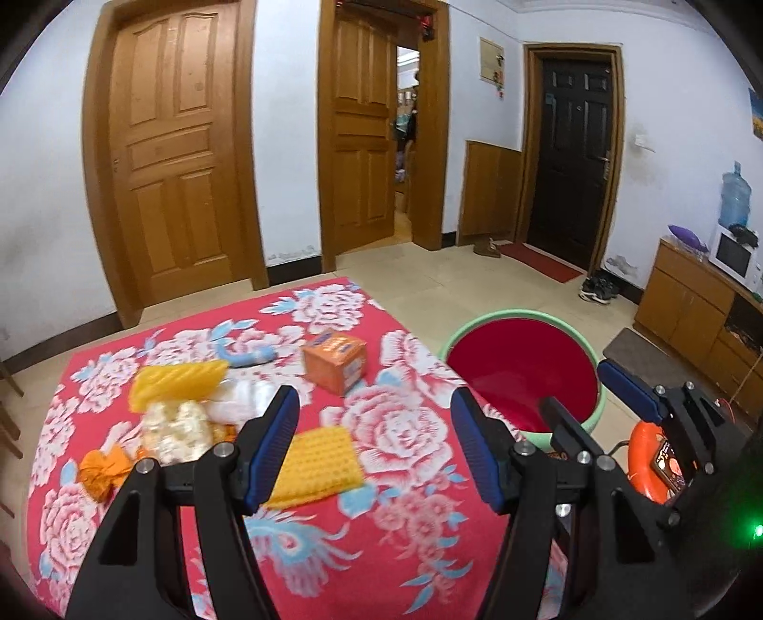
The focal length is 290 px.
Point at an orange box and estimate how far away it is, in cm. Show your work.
Position in the image: (335, 360)
Edges: (304, 345), (362, 374)
Span in pixels = √((362 - 304)² + (374 - 345)²) = 65 px
Physical span ≈ 6.4 cm
Distance from the camera = focal length × physical span / span in pixels = 290 × 6.4 / 65 = 28.6 cm
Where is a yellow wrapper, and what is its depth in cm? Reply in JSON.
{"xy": [176, 378], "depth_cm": 17.2}
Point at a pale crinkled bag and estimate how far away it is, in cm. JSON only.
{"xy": [176, 429], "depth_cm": 16.4}
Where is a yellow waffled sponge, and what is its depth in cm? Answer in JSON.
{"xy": [316, 462], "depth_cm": 19.6}
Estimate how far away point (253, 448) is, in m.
0.076
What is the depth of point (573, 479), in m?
0.061
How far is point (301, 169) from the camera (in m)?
1.422
